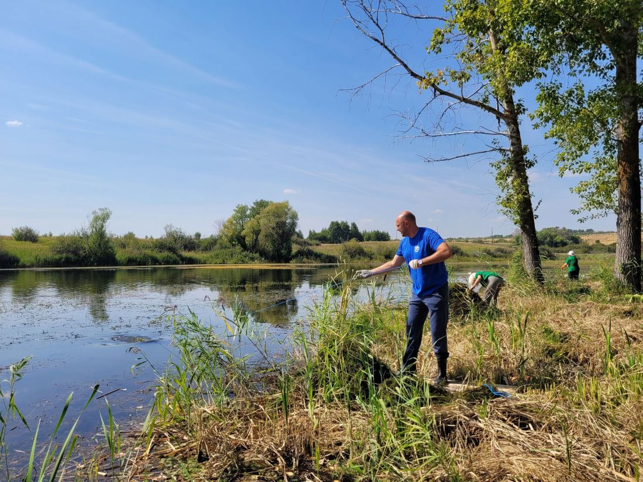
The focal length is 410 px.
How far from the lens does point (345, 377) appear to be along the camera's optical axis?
419 cm

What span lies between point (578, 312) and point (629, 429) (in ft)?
13.6

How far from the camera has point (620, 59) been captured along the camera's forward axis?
8.40 m

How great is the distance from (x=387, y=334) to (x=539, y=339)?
2111 millimetres

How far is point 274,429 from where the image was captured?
3680mm

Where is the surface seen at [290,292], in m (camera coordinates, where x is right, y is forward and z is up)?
(-1.37, 18.11, -2.28)

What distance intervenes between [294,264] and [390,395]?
4165cm

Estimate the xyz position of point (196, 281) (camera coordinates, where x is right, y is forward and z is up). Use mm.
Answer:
(-7464, 24750, -2412)

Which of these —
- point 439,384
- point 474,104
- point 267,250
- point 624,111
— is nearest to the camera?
point 439,384

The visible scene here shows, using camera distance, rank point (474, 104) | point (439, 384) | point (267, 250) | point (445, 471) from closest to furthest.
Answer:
point (445, 471), point (439, 384), point (474, 104), point (267, 250)

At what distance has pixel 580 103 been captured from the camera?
28.8 ft

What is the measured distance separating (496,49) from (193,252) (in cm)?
4306

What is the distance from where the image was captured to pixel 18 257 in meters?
33.6

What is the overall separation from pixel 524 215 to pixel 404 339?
6148 mm

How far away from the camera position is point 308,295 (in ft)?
53.3

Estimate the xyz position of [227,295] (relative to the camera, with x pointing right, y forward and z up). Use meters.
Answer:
(-3.90, 17.19, -2.26)

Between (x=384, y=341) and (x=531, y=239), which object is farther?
(x=531, y=239)

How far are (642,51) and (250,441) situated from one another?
489 inches

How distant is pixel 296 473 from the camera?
127 inches

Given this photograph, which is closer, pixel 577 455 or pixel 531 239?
pixel 577 455

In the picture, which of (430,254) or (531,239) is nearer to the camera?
(430,254)

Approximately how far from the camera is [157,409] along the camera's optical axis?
433cm

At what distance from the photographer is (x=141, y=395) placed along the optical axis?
5820mm
